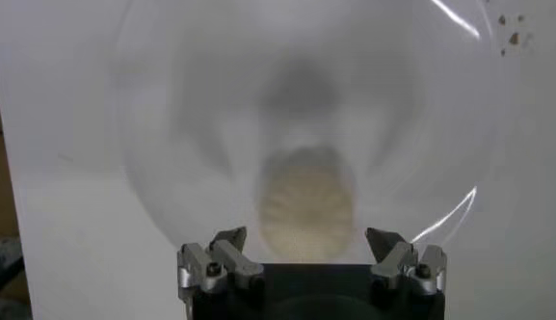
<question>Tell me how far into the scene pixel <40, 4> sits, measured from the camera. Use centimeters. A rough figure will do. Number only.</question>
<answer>25</answer>
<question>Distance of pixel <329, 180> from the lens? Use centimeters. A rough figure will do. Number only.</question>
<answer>28</answer>
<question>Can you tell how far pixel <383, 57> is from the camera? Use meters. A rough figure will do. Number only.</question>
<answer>0.26</answer>
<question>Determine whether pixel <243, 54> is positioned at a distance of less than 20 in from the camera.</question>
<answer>yes</answer>
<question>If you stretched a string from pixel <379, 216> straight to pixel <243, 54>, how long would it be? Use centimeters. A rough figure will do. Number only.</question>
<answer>18</answer>
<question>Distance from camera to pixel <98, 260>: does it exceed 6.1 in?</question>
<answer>yes</answer>
